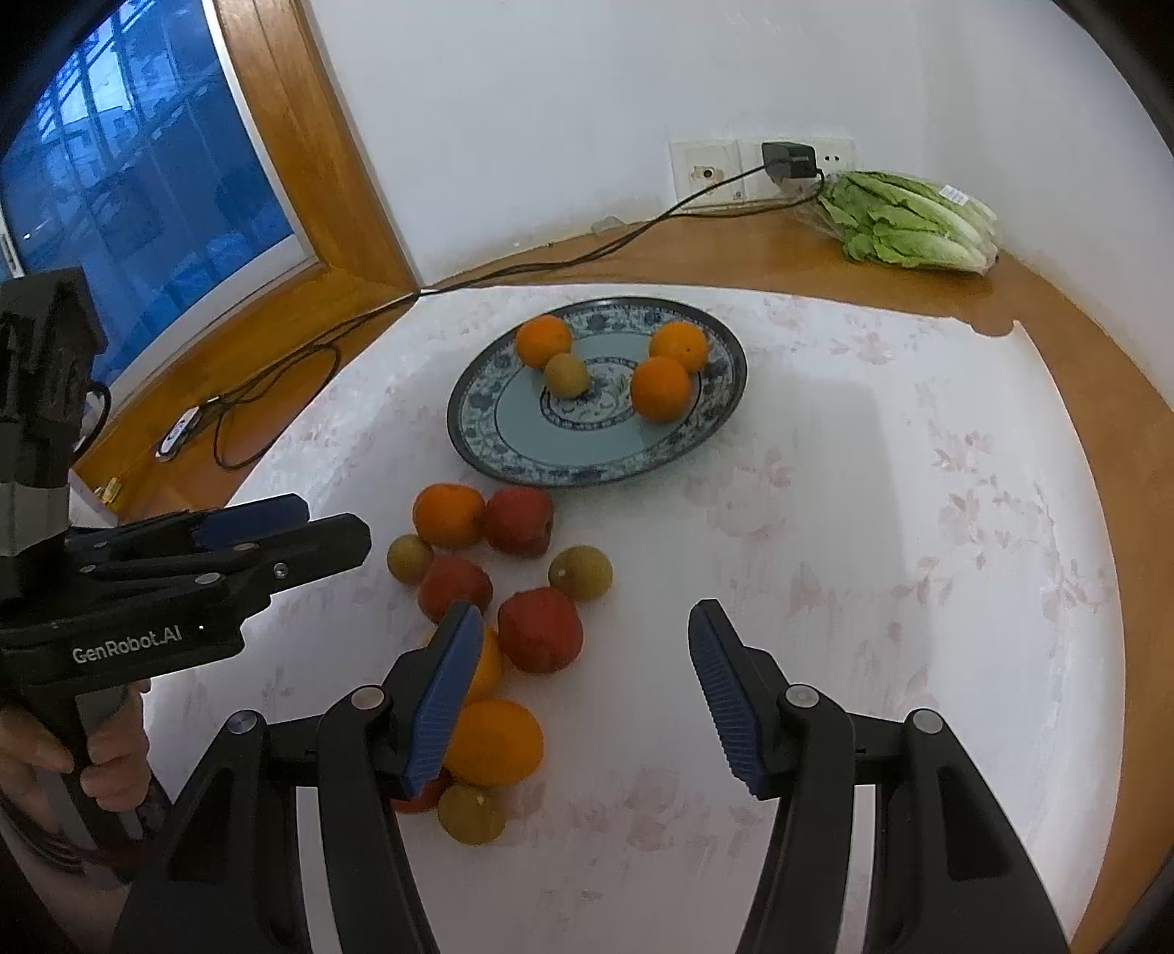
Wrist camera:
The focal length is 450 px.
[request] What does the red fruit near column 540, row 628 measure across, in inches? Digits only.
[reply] 1.2
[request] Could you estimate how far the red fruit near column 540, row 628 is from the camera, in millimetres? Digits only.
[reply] 156
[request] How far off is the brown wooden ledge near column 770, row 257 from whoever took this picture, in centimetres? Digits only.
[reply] 36.2
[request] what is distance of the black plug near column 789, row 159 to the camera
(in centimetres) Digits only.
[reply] 35.7
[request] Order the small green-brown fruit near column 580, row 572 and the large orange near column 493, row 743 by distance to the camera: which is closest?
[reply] large orange
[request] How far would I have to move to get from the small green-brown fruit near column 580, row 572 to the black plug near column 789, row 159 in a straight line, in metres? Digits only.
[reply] 0.490
